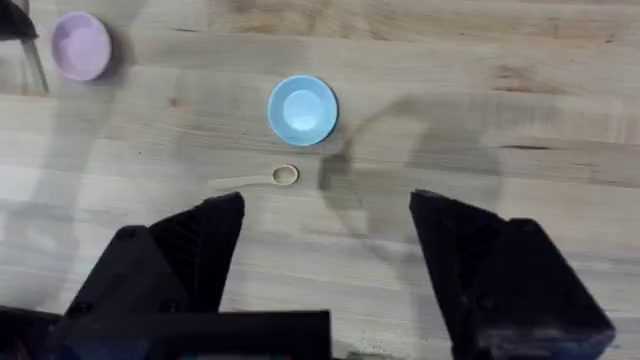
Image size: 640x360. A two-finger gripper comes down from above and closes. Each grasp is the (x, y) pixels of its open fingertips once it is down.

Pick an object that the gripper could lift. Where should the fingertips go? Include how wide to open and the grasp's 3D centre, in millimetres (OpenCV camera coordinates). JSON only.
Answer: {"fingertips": [[293, 149], [314, 72]], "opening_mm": 90, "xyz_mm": [-24, -72, 417]}

